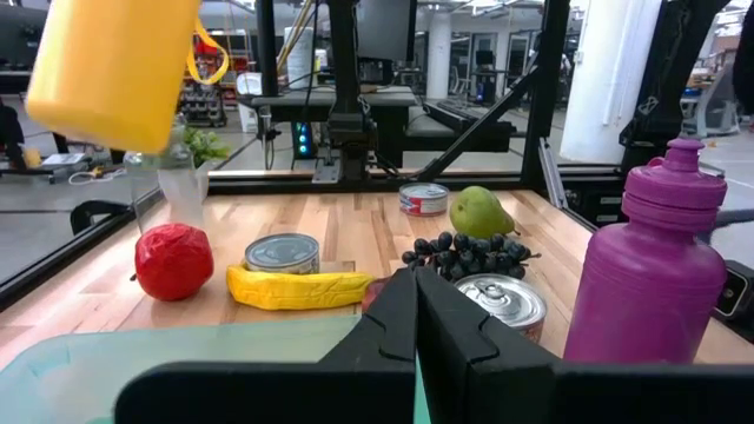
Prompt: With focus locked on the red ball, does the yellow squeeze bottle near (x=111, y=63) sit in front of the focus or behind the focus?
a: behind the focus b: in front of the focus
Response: b: in front of the focus

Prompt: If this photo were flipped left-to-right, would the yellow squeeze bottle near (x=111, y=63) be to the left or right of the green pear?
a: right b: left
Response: a: right

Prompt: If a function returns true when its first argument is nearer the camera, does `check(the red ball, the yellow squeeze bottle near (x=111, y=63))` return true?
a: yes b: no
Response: b: no

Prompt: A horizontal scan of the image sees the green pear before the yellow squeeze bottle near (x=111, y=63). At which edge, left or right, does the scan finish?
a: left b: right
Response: a: left

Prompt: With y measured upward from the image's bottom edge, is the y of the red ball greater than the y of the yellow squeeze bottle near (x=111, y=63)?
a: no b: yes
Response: a: no

